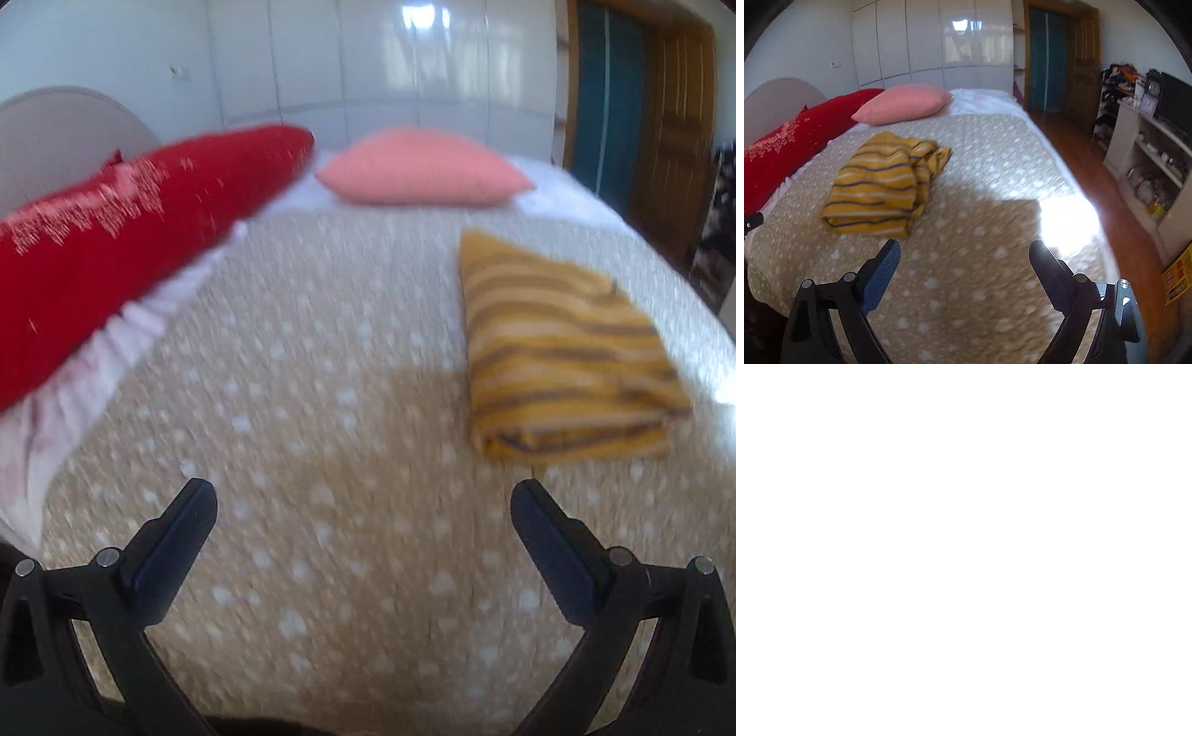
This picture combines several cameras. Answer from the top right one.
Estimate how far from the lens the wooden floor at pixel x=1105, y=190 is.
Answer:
1.061 metres
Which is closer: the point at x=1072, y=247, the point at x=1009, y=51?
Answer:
the point at x=1072, y=247
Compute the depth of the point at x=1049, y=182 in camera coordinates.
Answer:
0.300 metres
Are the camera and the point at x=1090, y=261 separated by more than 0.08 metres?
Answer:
yes
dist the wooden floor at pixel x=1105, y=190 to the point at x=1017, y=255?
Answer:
1.390 metres
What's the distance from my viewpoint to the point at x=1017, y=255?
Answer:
0.201 metres
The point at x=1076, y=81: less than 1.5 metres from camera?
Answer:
no
